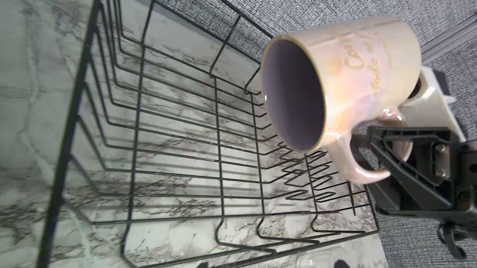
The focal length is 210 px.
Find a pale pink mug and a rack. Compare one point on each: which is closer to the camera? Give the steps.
Pale pink mug: at (340, 72), depth ≈ 12.9 cm
Rack: at (174, 156), depth ≈ 28.2 cm
Depths: 12.9 < 28.2
Closer to the camera: pale pink mug
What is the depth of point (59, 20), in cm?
24.3
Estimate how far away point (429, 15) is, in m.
0.529
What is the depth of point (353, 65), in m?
0.132
